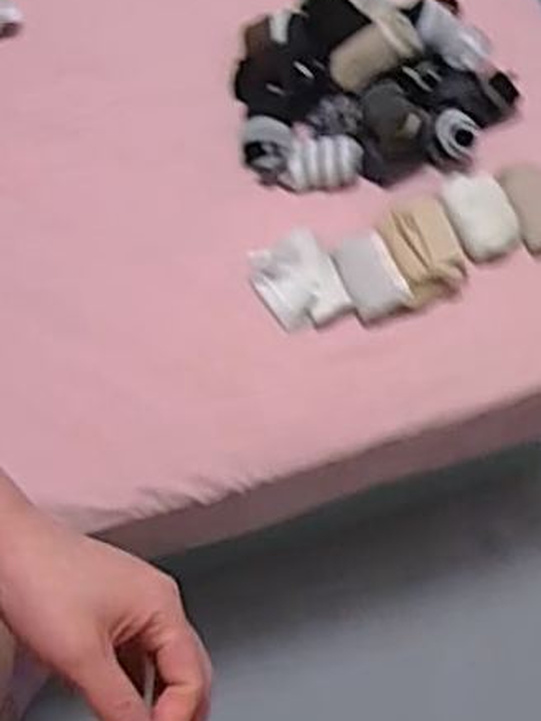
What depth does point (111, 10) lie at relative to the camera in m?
1.220

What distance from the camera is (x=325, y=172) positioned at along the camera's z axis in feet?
3.644

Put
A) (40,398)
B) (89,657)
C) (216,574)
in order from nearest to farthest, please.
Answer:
(89,657) < (40,398) < (216,574)

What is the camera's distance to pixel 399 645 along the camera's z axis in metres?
1.721

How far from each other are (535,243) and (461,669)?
0.892 metres

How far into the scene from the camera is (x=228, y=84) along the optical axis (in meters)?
1.157

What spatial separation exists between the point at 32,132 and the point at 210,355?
377 mm

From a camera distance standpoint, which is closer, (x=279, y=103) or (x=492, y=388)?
(x=492, y=388)

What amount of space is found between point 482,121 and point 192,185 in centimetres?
36.3

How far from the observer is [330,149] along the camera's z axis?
1107 millimetres

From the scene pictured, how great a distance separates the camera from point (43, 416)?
97.3cm

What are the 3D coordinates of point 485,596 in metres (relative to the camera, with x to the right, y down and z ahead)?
(0.378, 0.413, 1.711)

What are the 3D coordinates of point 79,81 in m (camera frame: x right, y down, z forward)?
(-0.243, -0.355, 1.159)

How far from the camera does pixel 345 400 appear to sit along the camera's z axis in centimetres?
101.2

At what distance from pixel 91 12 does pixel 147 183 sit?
0.952 feet

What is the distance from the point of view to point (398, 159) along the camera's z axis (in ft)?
3.627

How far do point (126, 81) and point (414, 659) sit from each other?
112.2cm

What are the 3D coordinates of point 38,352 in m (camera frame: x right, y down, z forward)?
(-0.250, -0.009, 1.000)

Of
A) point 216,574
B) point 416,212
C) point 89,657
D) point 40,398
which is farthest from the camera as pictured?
point 216,574

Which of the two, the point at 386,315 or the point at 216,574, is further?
the point at 216,574

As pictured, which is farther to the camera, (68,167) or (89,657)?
(68,167)

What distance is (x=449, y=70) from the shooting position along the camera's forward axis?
1.098m

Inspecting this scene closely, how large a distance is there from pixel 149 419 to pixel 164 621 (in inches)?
21.78
